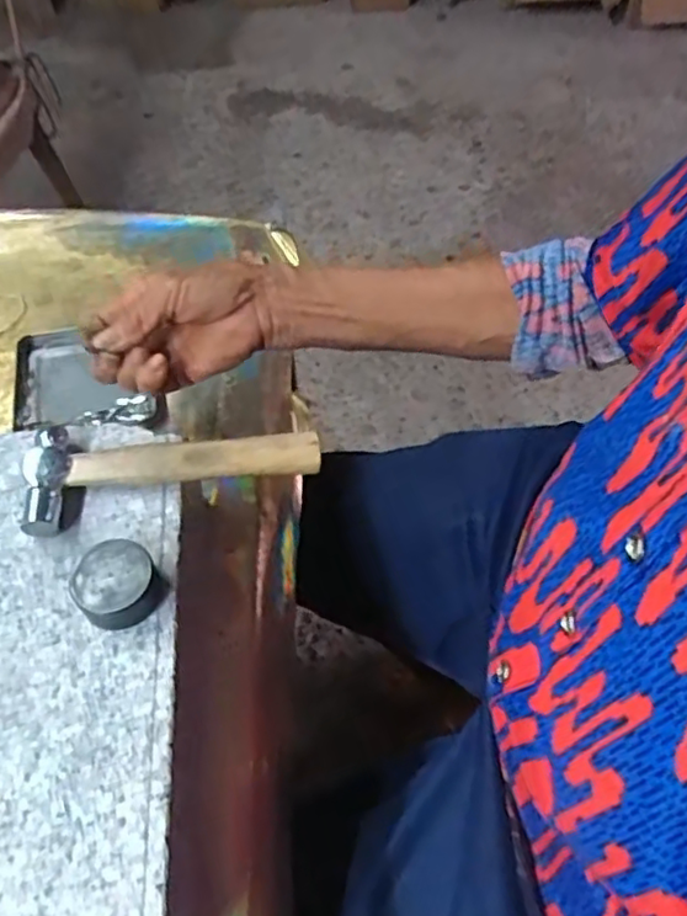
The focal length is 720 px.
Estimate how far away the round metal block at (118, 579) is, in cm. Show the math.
Edges: (82, 613), (151, 557)
Real size ≈ 4.2 cm
Apparent size = √((151 − 82)² + (613 − 557)²) = 89 px
Depth = focal length × real size ÷ apparent size = 720 × 4.2 ÷ 89 = 34.0 cm
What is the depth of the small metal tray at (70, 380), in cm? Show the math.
Edges: (14, 401), (166, 401)
Real size ≈ 11.0 cm
Apparent size = 166 − 14 = 152 px
Depth = focal length × real size ÷ apparent size = 720 × 11.0 ÷ 152 = 52.1 cm
